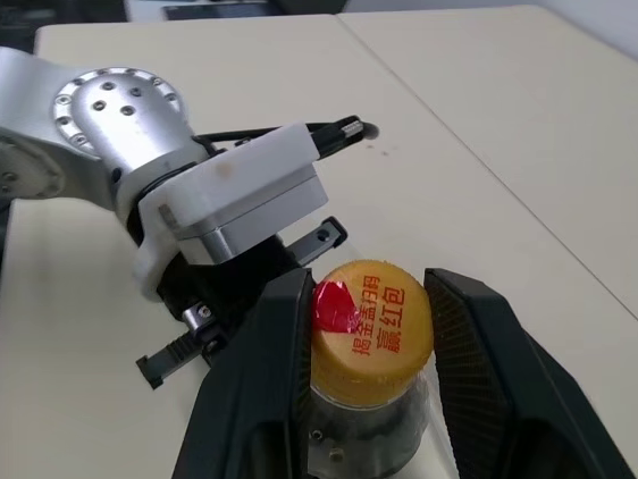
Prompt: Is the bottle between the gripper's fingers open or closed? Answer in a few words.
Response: Closed, with its cap on

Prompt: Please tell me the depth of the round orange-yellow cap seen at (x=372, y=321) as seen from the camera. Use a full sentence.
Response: The z-distance from the camera to the round orange-yellow cap seen at (x=372, y=321) is 8.9 cm.

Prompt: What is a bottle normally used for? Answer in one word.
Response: Drinking

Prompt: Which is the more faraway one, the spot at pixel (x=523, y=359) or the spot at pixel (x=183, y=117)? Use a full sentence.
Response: Between the spot at pixel (x=523, y=359) and the spot at pixel (x=183, y=117), the more distant from the lens is the spot at pixel (x=183, y=117).

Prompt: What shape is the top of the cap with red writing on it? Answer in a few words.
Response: Round, like a disc

